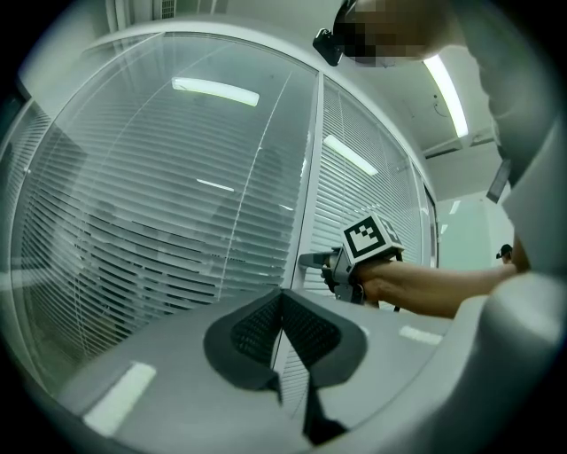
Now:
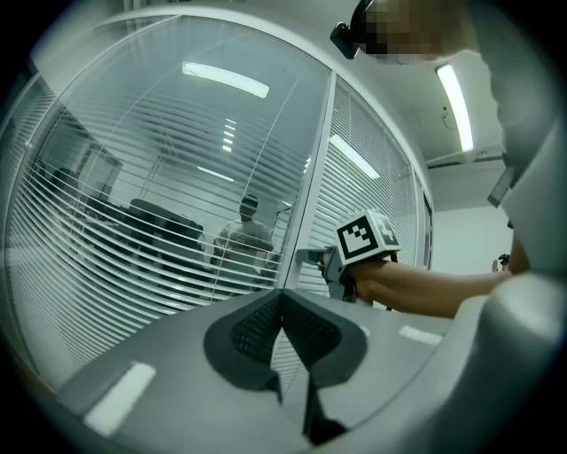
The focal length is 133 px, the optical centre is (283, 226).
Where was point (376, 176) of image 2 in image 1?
[374, 171]
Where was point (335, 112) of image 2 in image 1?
[326, 112]
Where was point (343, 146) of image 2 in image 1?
[337, 146]
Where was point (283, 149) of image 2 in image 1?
[278, 154]
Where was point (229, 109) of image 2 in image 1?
[222, 120]
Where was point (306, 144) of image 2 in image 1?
[300, 147]
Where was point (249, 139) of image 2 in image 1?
[244, 147]
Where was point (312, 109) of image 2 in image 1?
[304, 112]
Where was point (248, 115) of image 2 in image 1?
[241, 124]
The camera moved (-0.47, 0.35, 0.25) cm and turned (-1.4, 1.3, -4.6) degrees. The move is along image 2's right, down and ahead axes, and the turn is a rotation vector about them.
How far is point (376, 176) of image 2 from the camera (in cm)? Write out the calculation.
In image 1: (374, 171)
Lens distortion: too large to triangulate
Depth ≈ 62.8 cm
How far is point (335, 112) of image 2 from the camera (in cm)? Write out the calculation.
In image 1: (326, 112)
Lens distortion: too large to triangulate
Depth ≈ 52.6 cm
